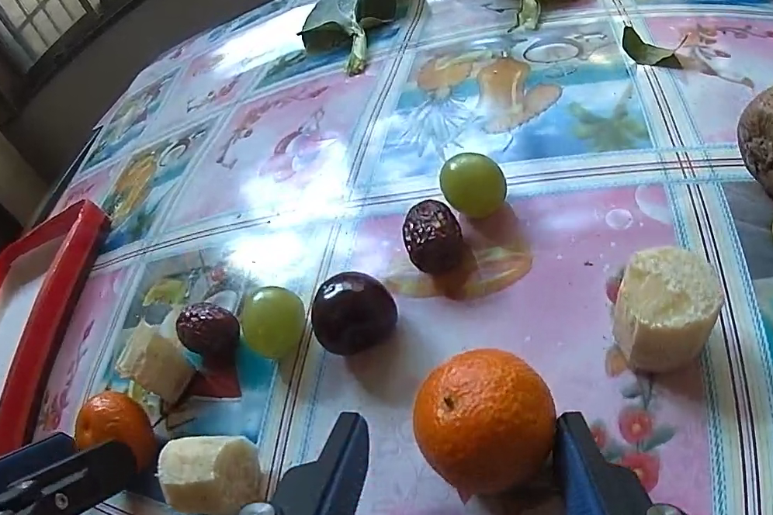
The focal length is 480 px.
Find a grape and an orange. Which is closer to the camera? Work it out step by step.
Grape: pixel (354, 312), depth ≈ 14.7 cm
Orange: pixel (486, 419), depth ≈ 9.9 cm
Comparison: 9.9 < 14.7
Closer: orange
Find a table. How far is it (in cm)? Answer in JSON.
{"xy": [734, 493], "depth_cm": 10.3}
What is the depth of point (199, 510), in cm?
12.6
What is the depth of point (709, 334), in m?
0.118
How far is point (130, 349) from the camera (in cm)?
15.6
